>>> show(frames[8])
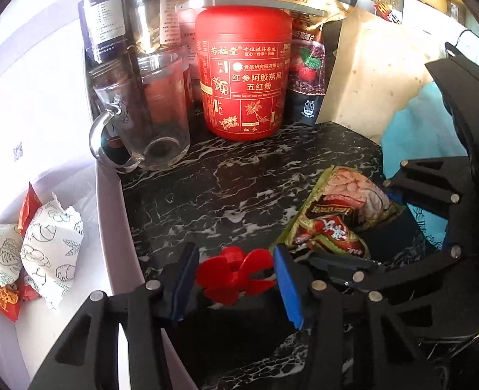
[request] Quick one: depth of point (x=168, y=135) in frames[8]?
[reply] ~18.0 cm
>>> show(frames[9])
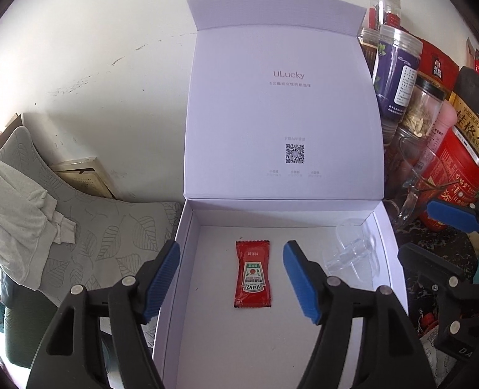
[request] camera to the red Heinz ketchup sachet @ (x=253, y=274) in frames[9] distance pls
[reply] ~18.8 cm
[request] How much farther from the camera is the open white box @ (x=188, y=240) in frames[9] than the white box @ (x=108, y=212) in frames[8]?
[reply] 7.2 cm
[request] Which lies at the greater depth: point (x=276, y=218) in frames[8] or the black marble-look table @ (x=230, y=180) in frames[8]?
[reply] the black marble-look table @ (x=230, y=180) in frames[8]
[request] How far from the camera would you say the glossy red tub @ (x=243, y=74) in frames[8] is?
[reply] ~15.8 cm
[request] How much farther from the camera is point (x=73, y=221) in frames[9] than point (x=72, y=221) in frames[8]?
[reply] 37.7 cm
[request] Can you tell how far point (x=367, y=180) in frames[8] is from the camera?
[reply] ~12.7 cm
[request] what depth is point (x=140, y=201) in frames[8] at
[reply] ~17.9 cm
